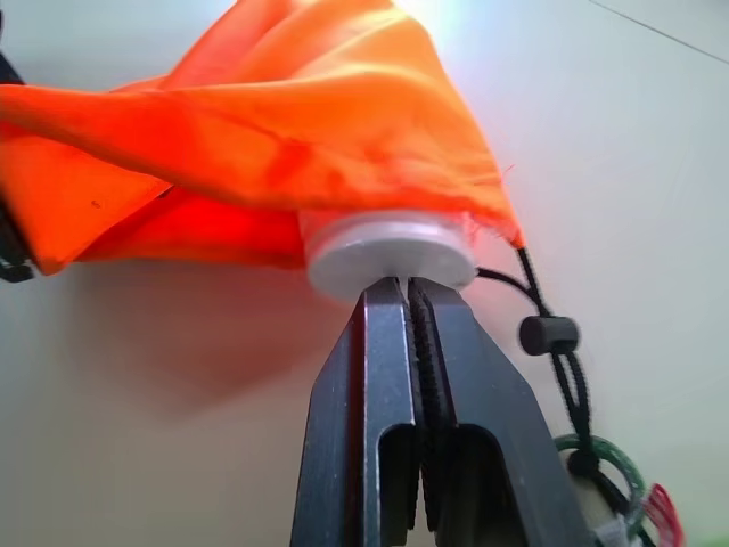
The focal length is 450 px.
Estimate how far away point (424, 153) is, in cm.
10.1
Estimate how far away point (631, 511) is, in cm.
9.8
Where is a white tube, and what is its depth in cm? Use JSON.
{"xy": [390, 252], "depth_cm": 9.2}
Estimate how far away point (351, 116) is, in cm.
10.0
